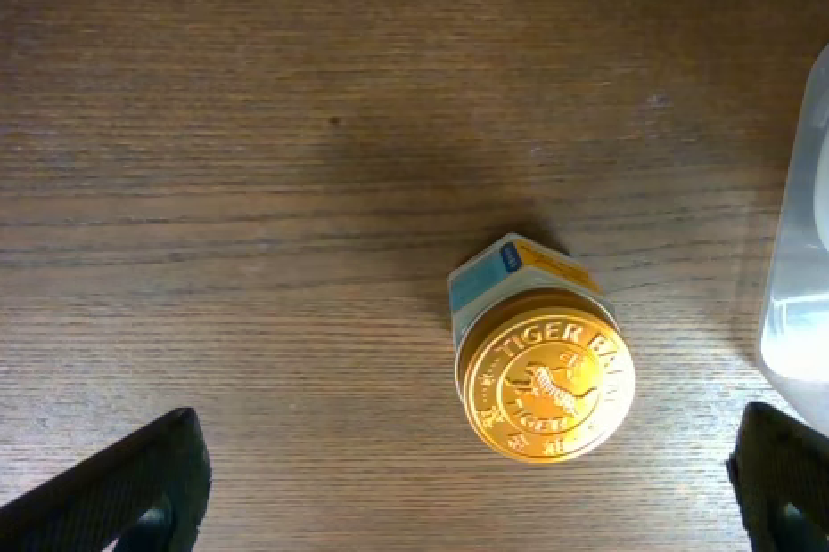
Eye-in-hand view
[INFO] the container @ [542, 362] left/right of gripper: right
[INFO] measured depth of the container @ [542, 362] (cm): 12.4
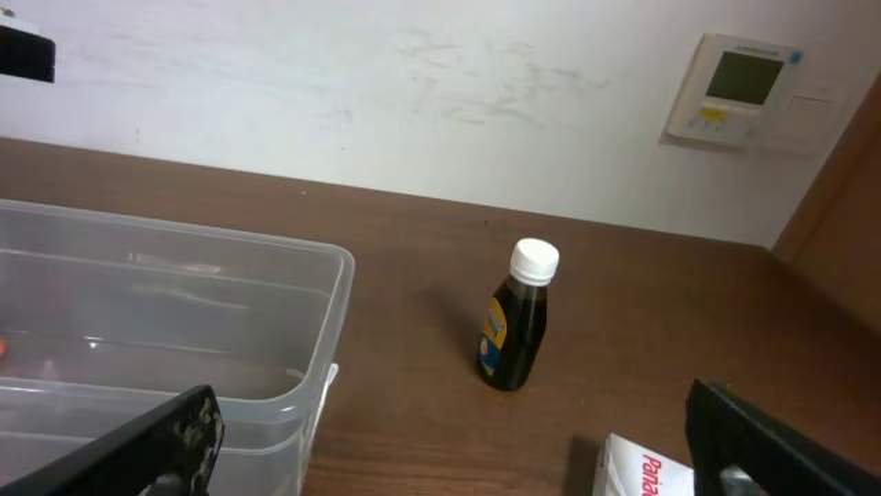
[INFO] the dark bottle left/right of gripper: right
[INFO] measured depth of the container @ [154, 307] (cm): 29.6
